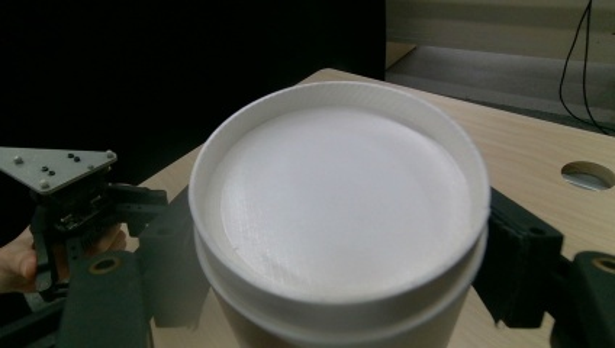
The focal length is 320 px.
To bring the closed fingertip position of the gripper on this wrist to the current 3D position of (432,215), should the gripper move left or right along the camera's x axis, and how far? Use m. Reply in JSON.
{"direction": "right", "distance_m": 0.018}

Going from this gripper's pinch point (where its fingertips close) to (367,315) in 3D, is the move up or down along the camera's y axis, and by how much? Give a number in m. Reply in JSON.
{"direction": "down", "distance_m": 0.018}

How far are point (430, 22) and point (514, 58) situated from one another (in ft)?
2.047

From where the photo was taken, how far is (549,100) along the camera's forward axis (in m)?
1.503

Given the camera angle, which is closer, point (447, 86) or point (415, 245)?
point (415, 245)

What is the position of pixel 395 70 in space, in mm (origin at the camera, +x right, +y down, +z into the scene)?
(590, -688, 2098)

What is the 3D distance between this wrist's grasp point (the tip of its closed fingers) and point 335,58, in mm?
1279

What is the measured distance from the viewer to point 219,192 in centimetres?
7.7

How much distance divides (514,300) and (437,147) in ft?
0.129

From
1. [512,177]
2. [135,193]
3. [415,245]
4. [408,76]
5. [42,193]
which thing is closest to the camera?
[415,245]

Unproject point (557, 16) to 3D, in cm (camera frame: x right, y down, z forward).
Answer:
(100.0, -62.5, 124.7)

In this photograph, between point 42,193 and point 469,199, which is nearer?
point 469,199

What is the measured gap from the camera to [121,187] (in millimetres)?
311

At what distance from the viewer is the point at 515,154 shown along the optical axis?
422mm

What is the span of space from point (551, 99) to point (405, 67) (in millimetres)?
863

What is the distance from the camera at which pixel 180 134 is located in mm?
930

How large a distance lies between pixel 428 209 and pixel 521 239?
0.066ft

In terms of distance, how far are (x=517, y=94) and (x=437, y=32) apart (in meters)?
0.517

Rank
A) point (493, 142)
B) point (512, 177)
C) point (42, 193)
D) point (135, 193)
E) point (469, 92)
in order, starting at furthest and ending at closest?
point (469, 92) > point (493, 142) > point (512, 177) > point (135, 193) > point (42, 193)

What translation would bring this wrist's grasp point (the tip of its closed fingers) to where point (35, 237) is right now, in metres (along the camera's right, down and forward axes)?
(-0.233, 0.046, 0.146)

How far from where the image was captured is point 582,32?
123.2cm

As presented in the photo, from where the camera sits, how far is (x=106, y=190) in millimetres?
303

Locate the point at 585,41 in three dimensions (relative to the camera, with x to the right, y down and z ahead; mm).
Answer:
(1106, -525, 1245)

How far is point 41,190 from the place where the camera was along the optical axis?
23.8 cm

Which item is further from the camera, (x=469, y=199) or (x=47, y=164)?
(x=47, y=164)

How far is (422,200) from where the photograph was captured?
7.0 centimetres

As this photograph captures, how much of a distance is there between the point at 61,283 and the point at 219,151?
10.17 inches
